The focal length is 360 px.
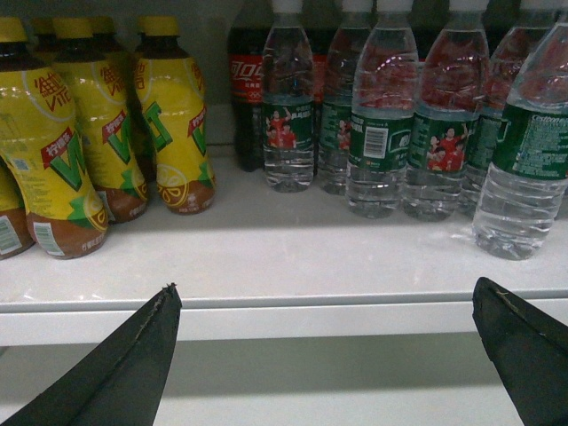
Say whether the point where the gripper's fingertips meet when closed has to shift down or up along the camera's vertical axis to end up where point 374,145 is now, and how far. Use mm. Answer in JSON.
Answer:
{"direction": "up", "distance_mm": 102}

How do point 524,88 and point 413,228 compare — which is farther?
point 413,228

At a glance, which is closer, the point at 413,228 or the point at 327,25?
the point at 413,228

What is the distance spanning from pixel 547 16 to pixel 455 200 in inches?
7.23

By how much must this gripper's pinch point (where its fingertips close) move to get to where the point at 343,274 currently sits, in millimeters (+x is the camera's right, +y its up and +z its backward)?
(37, -26, -232)

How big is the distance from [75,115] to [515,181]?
1.277ft

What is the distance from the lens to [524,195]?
308mm

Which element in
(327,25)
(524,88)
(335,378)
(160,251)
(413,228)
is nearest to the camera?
(524,88)

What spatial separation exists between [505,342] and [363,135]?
307 mm

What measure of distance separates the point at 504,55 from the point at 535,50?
0.057 m

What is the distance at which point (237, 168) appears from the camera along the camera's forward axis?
0.543 m

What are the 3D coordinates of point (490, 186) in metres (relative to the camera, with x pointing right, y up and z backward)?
(0.182, 0.033, -0.332)

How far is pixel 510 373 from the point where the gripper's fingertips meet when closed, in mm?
48

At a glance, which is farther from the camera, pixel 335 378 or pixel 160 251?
pixel 335 378

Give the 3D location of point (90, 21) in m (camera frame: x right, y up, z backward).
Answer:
(-0.198, 0.195, -0.344)

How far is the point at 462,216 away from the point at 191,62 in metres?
0.342

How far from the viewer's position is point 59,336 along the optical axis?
29.8 centimetres

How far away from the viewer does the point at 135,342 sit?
75 millimetres

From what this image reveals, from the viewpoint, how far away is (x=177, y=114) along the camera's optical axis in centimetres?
36.0

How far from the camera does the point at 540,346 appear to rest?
0.251ft

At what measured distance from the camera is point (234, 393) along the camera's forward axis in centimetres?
48.8

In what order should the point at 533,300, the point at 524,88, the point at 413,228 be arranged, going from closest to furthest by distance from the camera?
1. the point at 524,88
2. the point at 533,300
3. the point at 413,228

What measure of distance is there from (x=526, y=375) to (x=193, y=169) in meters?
0.365

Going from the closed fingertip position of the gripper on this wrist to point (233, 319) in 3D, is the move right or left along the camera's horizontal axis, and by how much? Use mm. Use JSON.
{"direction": "left", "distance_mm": 60}

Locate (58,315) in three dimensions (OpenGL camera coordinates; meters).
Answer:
(-0.195, -0.077, -0.293)

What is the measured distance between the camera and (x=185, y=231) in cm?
39.4

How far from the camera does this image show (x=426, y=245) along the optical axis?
1.214 feet
